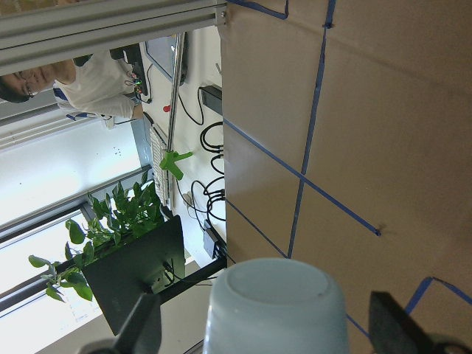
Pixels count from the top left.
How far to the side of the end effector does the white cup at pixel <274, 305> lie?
right: 0.1 inches
